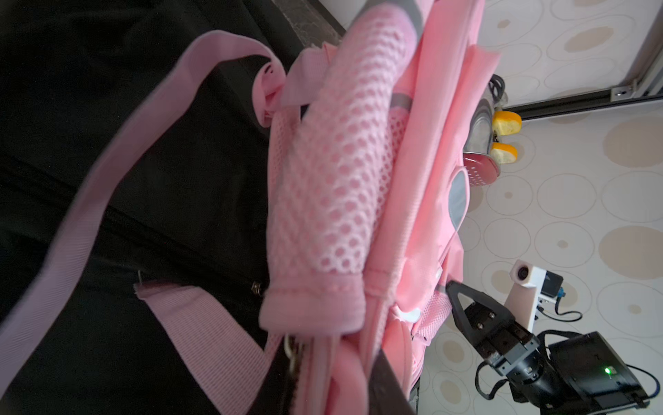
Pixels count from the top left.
* **farther target (point (x=396, y=113), point (x=554, y=250)):** point (x=554, y=250)
* **farther from lens, point (x=481, y=338) or point (x=68, y=366):** point (x=481, y=338)
* **est. distance point (x=396, y=113) to point (x=481, y=338):** 346 mm
* **point (x=83, y=372) camera range:** 137 mm
* **further back: point (x=85, y=47) or point (x=403, y=45):** point (x=85, y=47)
* **straight-line distance point (x=83, y=372) to point (x=403, y=45):** 224 mm
